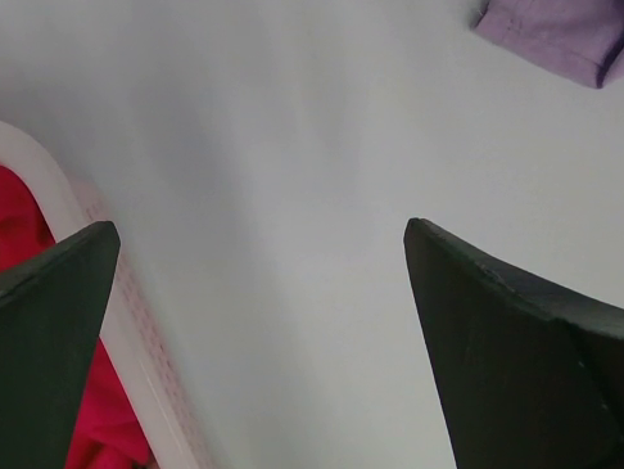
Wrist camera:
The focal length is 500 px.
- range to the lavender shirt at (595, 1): 9.7 in
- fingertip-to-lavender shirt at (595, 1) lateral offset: right 6.6 in
